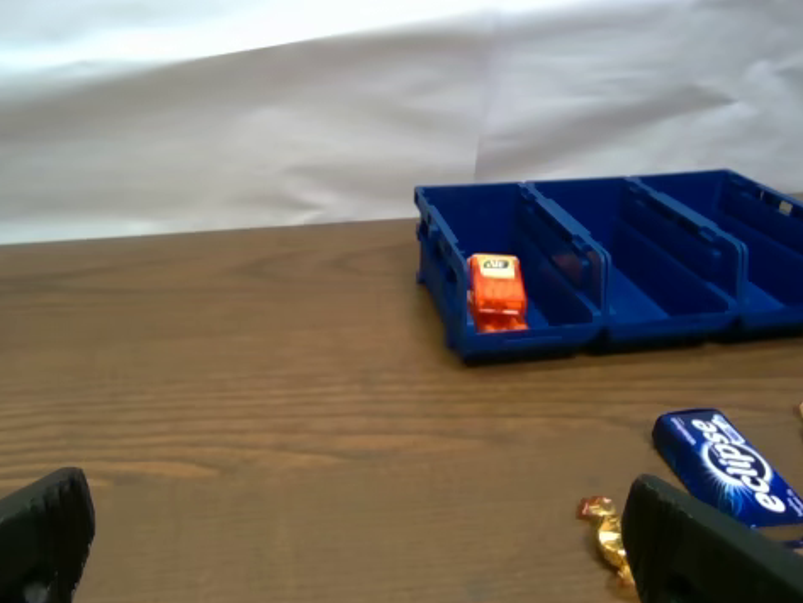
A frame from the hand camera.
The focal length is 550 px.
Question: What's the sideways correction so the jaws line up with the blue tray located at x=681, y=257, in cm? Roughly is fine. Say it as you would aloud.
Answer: Twenty-four centimetres to the right.

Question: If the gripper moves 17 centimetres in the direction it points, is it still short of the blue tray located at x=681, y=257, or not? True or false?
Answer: True.

